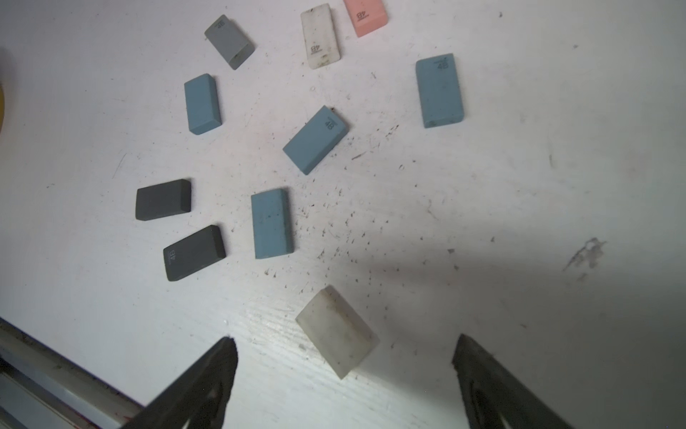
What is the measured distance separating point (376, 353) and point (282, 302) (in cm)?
6.9

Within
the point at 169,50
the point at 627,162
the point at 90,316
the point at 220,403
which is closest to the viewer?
the point at 220,403

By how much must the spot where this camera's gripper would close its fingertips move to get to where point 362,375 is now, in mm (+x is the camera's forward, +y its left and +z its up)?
(54, -11, -44)

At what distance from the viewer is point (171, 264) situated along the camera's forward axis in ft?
0.59

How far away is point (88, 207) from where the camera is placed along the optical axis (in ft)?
0.73

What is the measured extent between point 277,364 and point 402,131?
173 mm

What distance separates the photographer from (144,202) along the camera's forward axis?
19.6 centimetres

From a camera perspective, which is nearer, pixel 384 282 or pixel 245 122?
pixel 384 282

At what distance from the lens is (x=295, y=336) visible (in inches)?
6.38

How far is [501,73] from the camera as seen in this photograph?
16.5 cm

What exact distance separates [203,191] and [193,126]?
2.04 inches

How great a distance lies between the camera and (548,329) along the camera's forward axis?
13.5 cm

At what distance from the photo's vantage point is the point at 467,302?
14.5 centimetres

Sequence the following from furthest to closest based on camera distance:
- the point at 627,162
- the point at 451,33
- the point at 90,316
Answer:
the point at 90,316, the point at 451,33, the point at 627,162

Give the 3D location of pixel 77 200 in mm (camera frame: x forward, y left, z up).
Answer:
(225, 251, 10)

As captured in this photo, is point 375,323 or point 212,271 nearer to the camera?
point 375,323

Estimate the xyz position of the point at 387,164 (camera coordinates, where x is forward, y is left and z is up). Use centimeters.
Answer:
(17.0, -3.1, 3.1)

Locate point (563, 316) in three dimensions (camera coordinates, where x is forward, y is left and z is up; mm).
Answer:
(134, -123, -55)

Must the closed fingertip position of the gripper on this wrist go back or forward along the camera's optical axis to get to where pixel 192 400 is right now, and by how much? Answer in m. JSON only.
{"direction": "back", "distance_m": 0.026}

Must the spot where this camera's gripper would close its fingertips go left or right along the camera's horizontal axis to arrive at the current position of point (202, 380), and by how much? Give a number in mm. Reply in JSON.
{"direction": "left", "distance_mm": 44}

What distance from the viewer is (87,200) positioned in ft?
0.73

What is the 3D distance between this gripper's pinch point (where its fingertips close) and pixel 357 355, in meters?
0.06

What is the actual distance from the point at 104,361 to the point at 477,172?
0.31 metres

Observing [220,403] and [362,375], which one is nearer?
[220,403]

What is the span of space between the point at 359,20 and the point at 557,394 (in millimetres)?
257

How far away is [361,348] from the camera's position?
145 mm

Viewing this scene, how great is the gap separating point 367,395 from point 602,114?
8.52 inches
